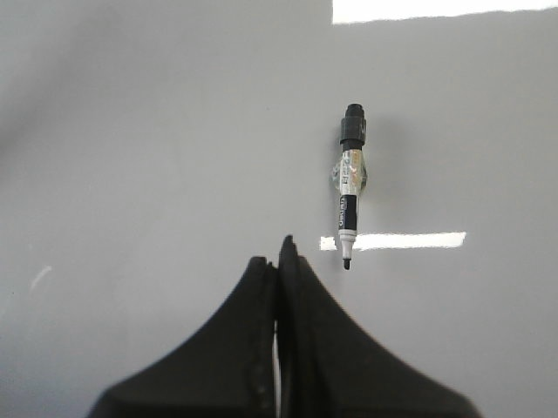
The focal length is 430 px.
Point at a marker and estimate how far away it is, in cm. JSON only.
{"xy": [353, 124], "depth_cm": 35.3}
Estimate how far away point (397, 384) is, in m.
0.063
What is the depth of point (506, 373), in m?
0.336
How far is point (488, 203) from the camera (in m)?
0.364
